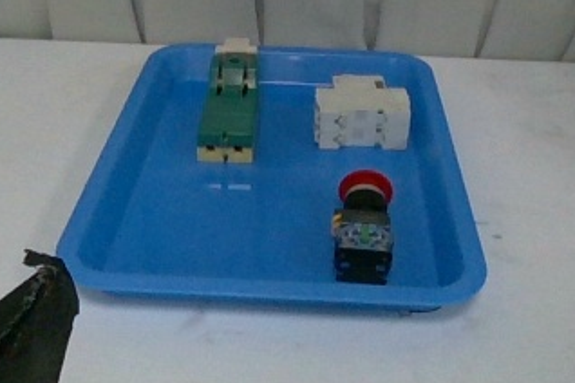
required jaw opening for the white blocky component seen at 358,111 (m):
0.076
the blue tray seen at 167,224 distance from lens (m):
0.511
